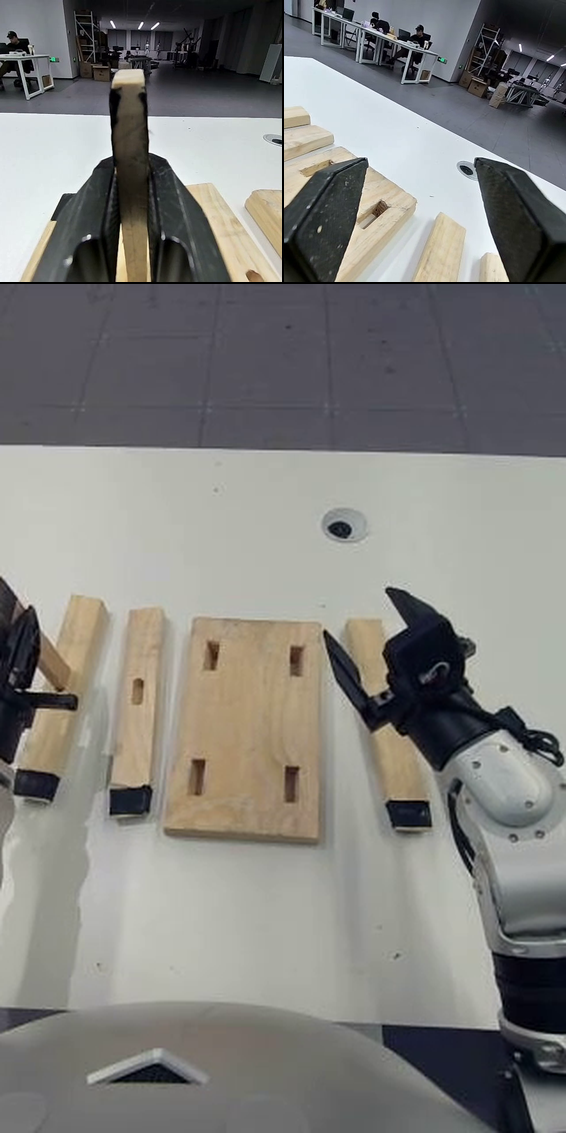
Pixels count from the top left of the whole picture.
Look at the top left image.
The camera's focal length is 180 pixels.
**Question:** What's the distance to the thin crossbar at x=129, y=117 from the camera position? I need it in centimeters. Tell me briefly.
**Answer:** The estimated depth of the thin crossbar at x=129, y=117 from the camera is 6.3 centimeters.

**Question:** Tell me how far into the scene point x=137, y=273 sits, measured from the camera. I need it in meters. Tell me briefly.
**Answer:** Point x=137, y=273 lies at roughly 0.093 meters from the camera.

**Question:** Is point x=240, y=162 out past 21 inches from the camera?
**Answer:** Nope.

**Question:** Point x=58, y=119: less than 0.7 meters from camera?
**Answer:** Yep.

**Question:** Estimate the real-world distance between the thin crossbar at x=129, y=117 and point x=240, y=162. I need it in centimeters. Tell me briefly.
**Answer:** The segment joining the thin crossbar at x=129, y=117 and point x=240, y=162 has a length of 23.7 centimeters.

